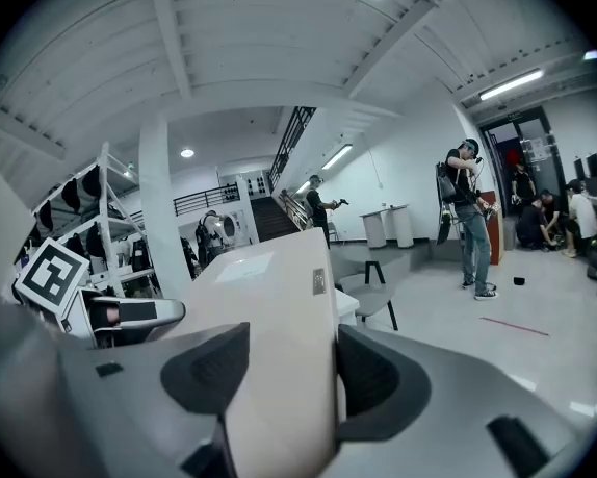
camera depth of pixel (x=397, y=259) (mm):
2199
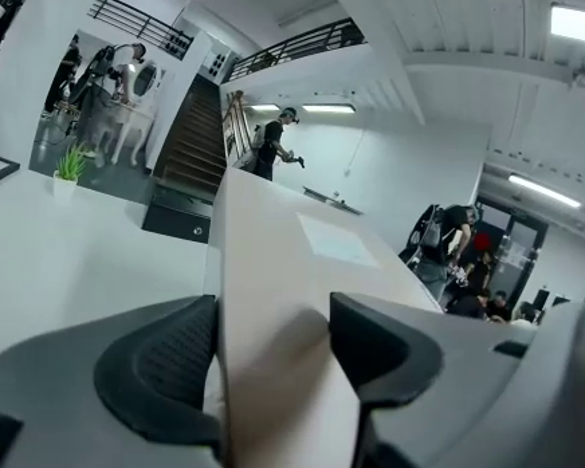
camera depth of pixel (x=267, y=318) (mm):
97
